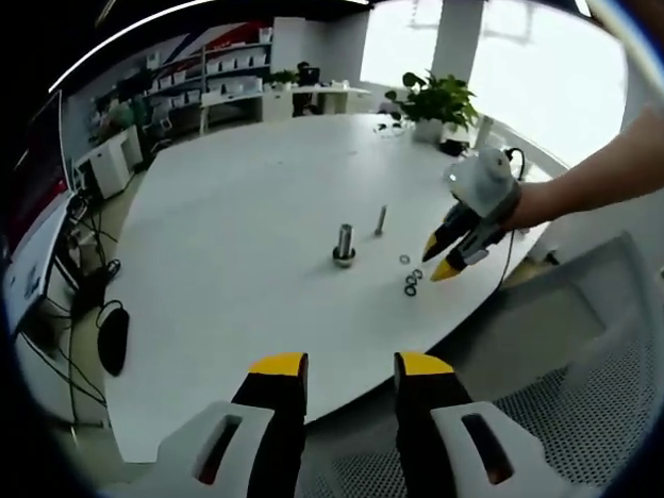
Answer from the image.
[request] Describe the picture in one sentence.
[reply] A wide-angle view over a white table shows small upright metal parts and rings, with one gripper in the foreground and an arm reaching in from the right with another.
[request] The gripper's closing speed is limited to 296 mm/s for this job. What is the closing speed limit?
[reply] The closing speed limit is 296 mm/s.
[request] please estimate depth for the upright threaded stud at [344, 245]
[reply] ~32.1 cm
[request] If I'm looking through this camera, how far away is the potted plant at [431, 101]?
[reply] ~73.4 cm
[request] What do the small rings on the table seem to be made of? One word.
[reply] Metal
[request] If I drew a straight line from the loose bolt at [381, 219] to the upright threaded stud at [344, 245], how long would it be?
[reply] ~9.8 cm
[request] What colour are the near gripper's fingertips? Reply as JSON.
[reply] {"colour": "yellow"}
[request] Is the loose bolt at [381, 219] nearer the camera than the point at [331, 343], or is it the reverse?
[reply] The point at [331, 343]
